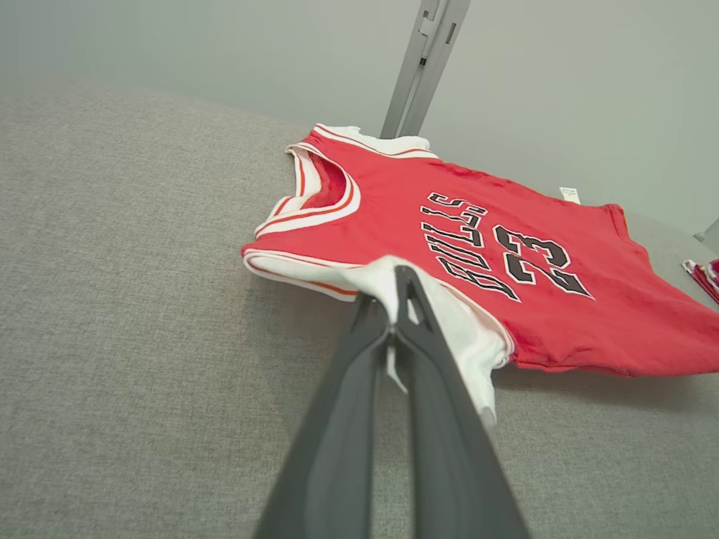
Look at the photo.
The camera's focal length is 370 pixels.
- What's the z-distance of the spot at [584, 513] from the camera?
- approx. 20.5 cm
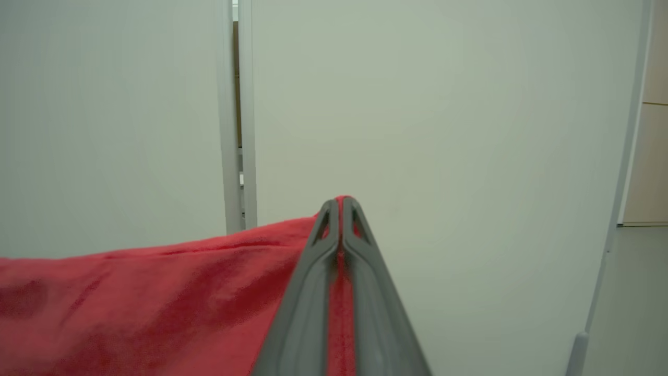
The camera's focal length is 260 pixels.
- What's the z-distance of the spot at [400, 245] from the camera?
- approx. 68.1 cm
